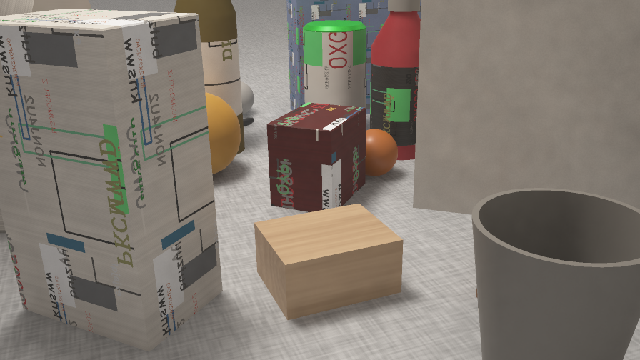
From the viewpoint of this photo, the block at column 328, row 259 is 34 cm away.
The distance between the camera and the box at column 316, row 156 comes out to 46 cm.
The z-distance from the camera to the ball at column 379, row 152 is 52 cm.
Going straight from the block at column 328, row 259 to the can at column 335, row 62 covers 32 cm.
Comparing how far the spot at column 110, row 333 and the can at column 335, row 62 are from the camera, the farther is the can at column 335, row 62.
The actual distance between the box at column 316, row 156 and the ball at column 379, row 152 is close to 9 cm.
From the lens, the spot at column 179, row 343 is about 32 cm away.
